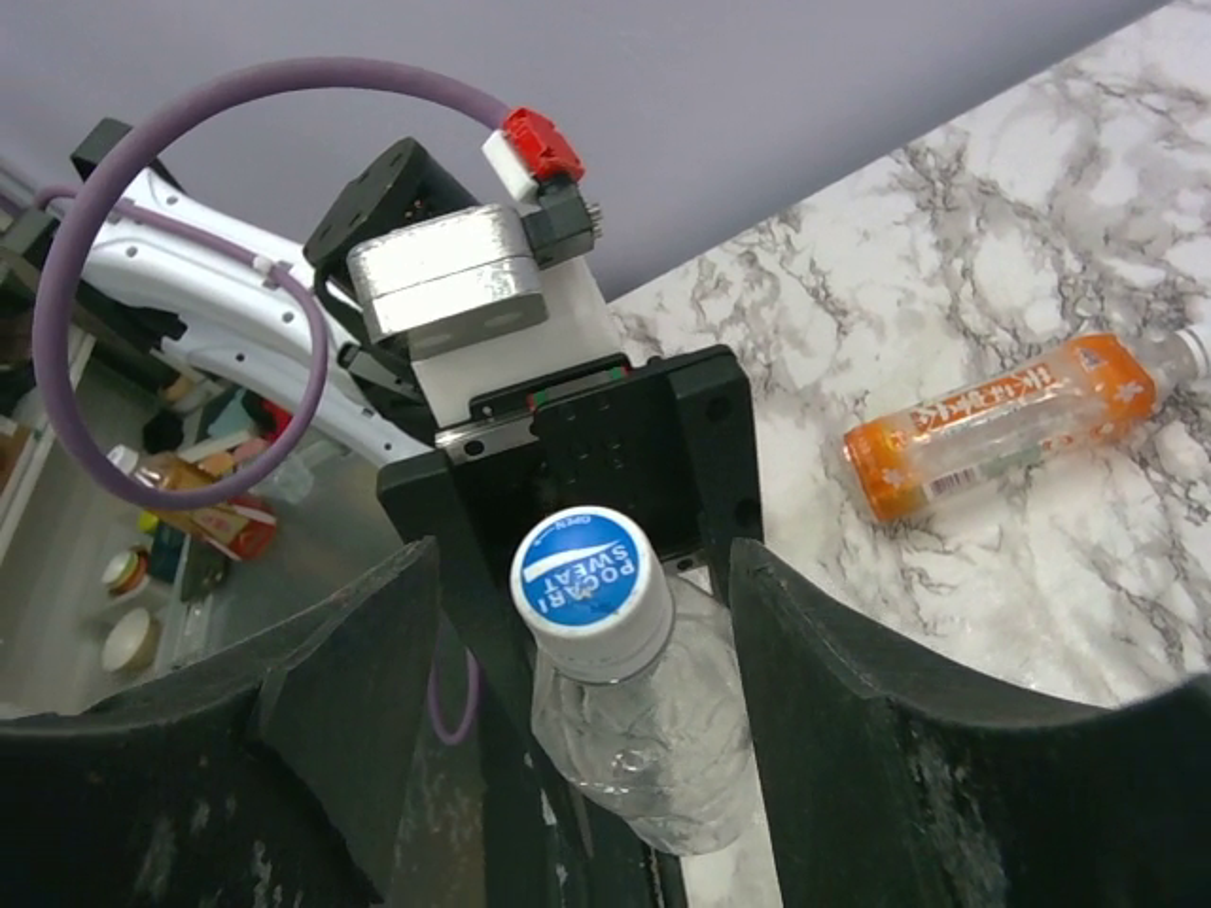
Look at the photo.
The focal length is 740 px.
### Determine the vector, in mm, from the camera's origin to the slim orange bottle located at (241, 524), with components along x right, y down, z forward.
(-422, 75, 841)

